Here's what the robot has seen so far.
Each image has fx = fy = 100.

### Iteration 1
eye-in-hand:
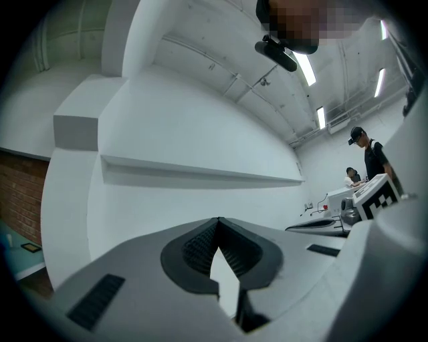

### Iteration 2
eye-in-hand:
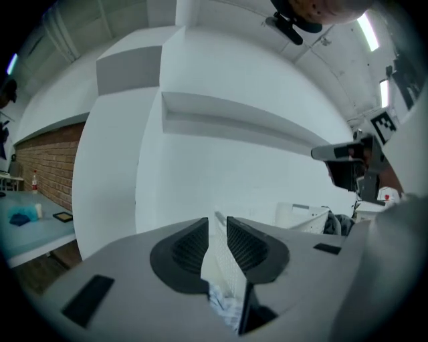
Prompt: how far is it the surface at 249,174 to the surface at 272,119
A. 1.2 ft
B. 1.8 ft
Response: A. 1.2 ft

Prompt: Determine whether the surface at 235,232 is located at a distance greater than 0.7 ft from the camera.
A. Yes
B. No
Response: B. No

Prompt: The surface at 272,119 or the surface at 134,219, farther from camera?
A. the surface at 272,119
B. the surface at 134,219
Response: A. the surface at 272,119

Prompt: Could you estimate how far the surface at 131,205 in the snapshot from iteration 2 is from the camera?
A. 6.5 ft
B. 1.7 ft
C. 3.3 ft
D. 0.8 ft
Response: D. 0.8 ft

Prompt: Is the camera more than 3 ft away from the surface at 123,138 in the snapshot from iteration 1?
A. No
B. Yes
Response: A. No

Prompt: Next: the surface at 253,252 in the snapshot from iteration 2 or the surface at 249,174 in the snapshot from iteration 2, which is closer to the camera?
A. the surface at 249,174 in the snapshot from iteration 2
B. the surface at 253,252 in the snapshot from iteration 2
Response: B. the surface at 253,252 in the snapshot from iteration 2

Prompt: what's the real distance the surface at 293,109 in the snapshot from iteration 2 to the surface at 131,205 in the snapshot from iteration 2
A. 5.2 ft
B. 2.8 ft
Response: B. 2.8 ft

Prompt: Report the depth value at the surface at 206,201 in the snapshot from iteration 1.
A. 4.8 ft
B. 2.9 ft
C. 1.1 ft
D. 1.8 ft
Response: B. 2.9 ft

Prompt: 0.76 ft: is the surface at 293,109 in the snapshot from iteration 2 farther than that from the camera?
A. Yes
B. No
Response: A. Yes

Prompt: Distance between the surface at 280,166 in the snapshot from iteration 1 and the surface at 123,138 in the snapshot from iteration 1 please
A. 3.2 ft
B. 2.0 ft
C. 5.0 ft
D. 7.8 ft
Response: D. 7.8 ft

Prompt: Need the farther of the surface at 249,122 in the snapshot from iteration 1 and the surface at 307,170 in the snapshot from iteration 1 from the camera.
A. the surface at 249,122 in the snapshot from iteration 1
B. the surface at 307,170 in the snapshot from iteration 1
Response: B. the surface at 307,170 in the snapshot from iteration 1

